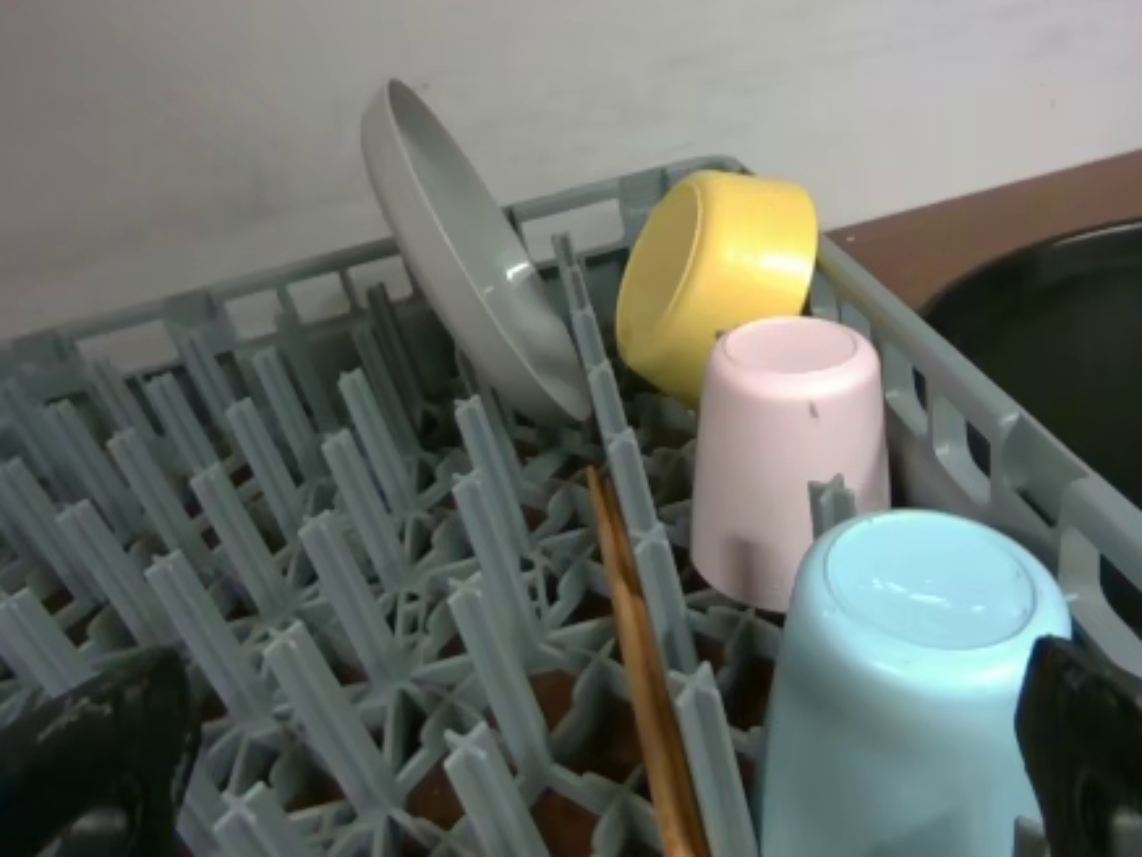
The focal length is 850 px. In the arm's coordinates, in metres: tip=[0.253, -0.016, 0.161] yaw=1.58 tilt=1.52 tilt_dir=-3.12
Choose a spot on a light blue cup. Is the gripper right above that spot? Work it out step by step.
Light blue cup: at (929, 599)
Spot straight below the gripper: below the picture
Offset right in the picture ≈ 0.056 m
Offset up in the picture ≈ 0.066 m
Picture right, in the arm's axes = (cos(yaw), sin(yaw)) = (cos(1.58), sin(1.58)) = (-0.009, 1.000)
Picture up, in the arm's axes = (-sin(yaw), cos(yaw)) = (-1.000, -0.009)
Move = offset right * picture right + offset up * picture up = 0.056 * (-0.009, 1.000) + 0.066 * (-1.000, -0.009) = (-0.067, 0.055) m
Target = tip + move = (0.253, -0.016) + (-0.067, 0.055) = (0.186, 0.039) m
Distance to move = sqrt((-0.067)^2 + 0.055^2) = 0.087 m
Lined up (within 0.02 m)? 0.087 >= 0.02, so no
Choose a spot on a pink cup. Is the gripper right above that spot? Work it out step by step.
Pink cup: at (795, 395)
Spot straight below the gripper: below the picture
Offset right in the picture ≈ 0.044 m
Offset up in the picture ≈ 0.162 m
Picture right, in the arm's axes = (cos(yaw), sin(yaw)) = (cos(1.58), sin(1.58)) = (-0.009, 1.000)
Picture up, in the arm's axes = (-sin(yaw), cos(yaw)) = (-1.000, -0.009)
Move = offset right * picture right + offset up * picture up = 0.044 * (-0.009, 1.000) + 0.162 * (-1.000, -0.009) = (-0.162, 0.043) m
Target = tip + move = (0.253, -0.016) + (-0.162, 0.043) = (0.091, 0.027) m
Distance to move = sqrt((-0.162)^2 + 0.043^2) = 0.168 m
Lined up (within 0.02 m)? 0.168 >= 0.02, so no
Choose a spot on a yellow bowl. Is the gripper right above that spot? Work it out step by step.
Yellow bowl: at (719, 270)
Spot straight below the gripper: below the picture
Offset right in the picture ≈ 0.032 m
Offset up in the picture ≈ 0.268 m
Picture right, in the arm's axes = (cos(yaw), sin(yaw)) = (cos(1.58), sin(1.58)) = (-0.009, 1.000)
Picture up, in the arm's axes = (-sin(yaw), cos(yaw)) = (-1.000, -0.009)
Move = offset right * picture right + offset up * picture up = 0.032 * (-0.009, 1.000) + 0.268 * (-1.000, -0.009) = (-0.268, 0.030) m
Target = tip + move = (0.253, -0.016) + (-0.268, 0.030) = (-0.015, 0.014) m
Distance to move = sqrt((-0.268)^2 + 0.030^2) = 0.270 m
Lined up (within 0.02 m)? 0.270 >= 0.02, so no
